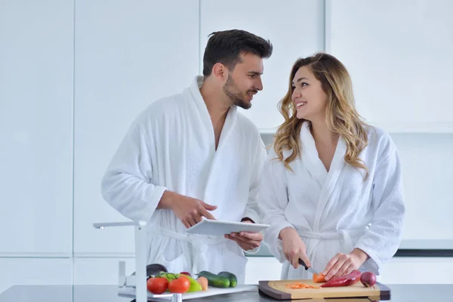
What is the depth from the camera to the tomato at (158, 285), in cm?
190.1
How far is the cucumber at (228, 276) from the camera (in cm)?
208.6
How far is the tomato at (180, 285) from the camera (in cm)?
190.2
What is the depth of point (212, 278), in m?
2.062
